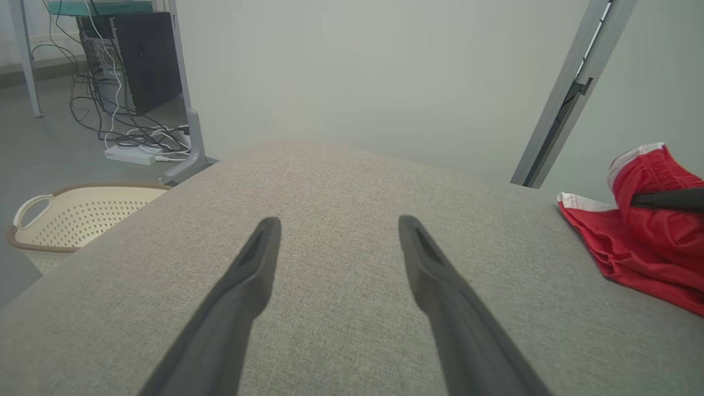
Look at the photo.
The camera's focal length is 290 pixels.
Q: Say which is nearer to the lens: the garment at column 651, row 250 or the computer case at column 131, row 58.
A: The garment
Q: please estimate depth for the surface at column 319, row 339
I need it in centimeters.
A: 19.5 centimeters
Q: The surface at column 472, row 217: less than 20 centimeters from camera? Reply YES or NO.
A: NO
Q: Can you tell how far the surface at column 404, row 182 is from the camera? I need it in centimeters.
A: 39.6 centimeters
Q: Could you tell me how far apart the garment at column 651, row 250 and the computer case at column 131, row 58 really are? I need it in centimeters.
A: 197.7 centimeters
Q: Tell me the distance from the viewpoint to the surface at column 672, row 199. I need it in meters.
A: 0.262 meters
